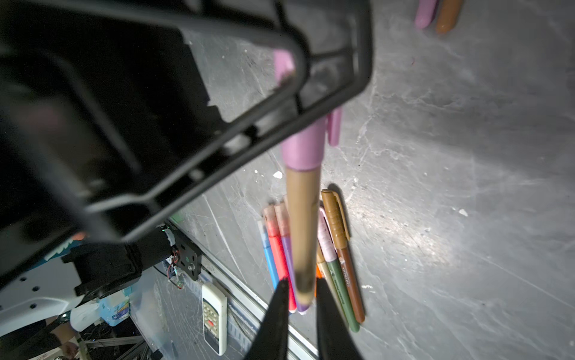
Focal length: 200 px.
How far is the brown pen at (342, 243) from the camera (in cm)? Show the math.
True span ≈ 13.7 cm
Edge pixels: (328, 189), (363, 321)
Span in the image = √((363 - 328)² + (321 - 189)²) = 137 px
Depth = focal length · true span / span in the image = 200 · 13.7 / 137 = 20.0 cm
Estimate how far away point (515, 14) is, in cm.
11.9
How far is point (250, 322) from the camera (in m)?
0.33
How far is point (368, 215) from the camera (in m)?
0.19
